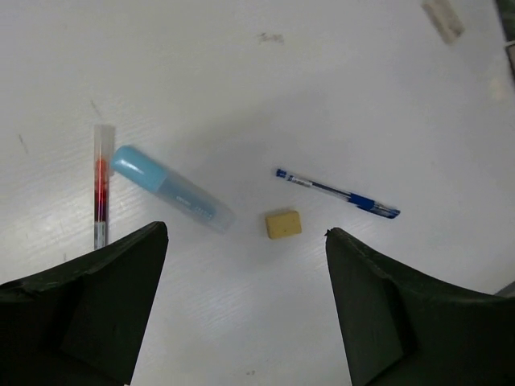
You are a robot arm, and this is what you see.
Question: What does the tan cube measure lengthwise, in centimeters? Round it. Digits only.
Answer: 3

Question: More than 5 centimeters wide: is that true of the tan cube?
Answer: no

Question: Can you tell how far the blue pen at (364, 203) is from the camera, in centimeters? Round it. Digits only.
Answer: 34

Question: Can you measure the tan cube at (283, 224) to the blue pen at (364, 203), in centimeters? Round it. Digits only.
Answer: 9

